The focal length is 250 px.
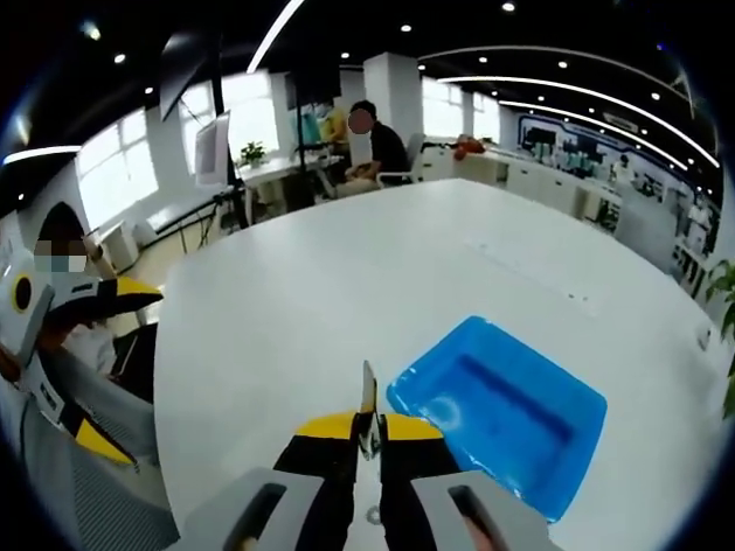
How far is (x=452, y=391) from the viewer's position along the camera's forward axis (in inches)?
8.11

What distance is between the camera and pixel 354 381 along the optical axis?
0.749ft

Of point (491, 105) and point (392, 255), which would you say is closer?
point (392, 255)

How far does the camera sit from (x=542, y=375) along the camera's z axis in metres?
0.167

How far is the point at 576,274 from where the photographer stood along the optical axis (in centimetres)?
35.4

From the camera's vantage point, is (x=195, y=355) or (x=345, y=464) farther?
(x=195, y=355)

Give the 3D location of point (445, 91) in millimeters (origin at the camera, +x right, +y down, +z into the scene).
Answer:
(1750, -4218, 4252)

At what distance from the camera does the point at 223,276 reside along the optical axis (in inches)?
16.60

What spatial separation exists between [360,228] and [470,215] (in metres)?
0.297

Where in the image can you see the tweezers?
[368, 392]

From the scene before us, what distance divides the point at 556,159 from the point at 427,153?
3.077 meters

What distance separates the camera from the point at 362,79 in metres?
3.666

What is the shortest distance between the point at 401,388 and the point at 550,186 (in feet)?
8.535

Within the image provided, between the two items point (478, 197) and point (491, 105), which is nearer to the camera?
point (478, 197)

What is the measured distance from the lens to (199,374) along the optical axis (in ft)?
0.760

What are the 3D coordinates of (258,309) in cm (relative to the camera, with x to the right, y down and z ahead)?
(-15.7, 4.8, 33.0)

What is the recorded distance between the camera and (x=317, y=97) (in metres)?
1.296

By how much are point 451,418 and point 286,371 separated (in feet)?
0.567
